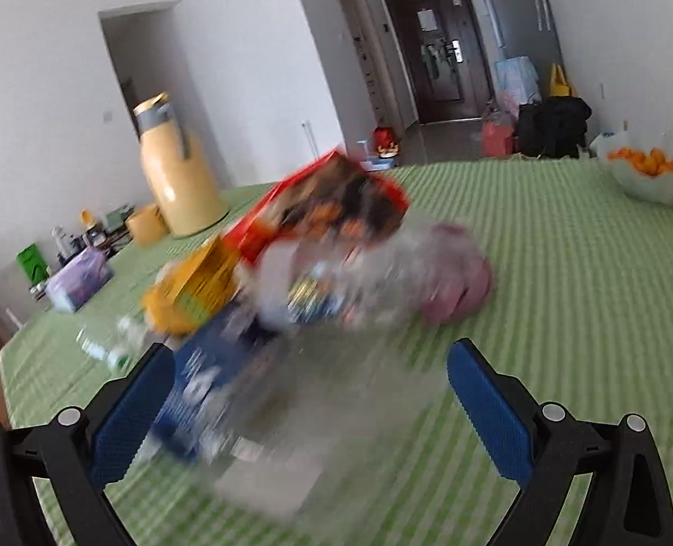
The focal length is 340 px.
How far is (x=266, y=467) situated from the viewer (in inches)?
8.00

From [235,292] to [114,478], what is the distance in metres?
0.192

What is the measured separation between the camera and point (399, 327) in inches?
11.51

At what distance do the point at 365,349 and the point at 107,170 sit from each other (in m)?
2.849

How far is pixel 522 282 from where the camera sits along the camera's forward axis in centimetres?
28.9

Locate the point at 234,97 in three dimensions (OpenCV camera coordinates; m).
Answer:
(-1.019, -1.772, 2.979)

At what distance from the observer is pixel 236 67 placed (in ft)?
9.000

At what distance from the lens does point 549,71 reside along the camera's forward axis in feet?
6.482

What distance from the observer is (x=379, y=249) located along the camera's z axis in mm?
206

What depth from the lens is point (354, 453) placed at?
0.201 m

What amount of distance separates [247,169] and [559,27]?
11.013 feet

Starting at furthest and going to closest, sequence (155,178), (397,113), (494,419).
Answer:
(397,113), (155,178), (494,419)

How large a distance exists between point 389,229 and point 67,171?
2.777 m

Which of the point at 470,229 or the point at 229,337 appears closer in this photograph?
the point at 229,337

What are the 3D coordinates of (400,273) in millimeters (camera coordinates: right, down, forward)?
(39, 0, 206)

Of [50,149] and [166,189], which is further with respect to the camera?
[50,149]

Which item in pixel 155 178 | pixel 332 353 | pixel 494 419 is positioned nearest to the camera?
pixel 494 419

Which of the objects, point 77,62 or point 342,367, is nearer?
point 342,367

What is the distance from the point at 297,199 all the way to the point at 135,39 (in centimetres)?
456.1

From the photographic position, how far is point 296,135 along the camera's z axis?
9.752 feet

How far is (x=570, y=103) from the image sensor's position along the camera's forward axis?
4.094 ft

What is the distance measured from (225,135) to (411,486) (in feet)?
12.323

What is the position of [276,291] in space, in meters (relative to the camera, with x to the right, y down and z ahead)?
(-0.038, 0.012, 0.213)
